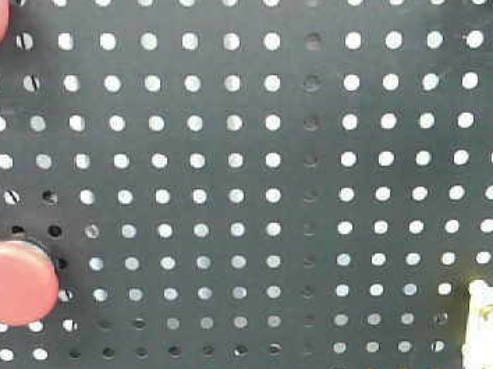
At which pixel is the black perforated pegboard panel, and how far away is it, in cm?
(149, 301), 31.5 cm
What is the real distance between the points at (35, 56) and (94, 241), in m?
0.079
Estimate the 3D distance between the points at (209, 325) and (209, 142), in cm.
8.7
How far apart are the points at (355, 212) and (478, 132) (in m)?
0.060
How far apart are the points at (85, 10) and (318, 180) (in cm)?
11.3
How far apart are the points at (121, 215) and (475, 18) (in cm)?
16.4
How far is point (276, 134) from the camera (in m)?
0.283
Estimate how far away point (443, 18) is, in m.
0.265
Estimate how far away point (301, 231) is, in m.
0.303
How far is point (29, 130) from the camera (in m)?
0.280
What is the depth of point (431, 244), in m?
0.306
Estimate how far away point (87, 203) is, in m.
0.293
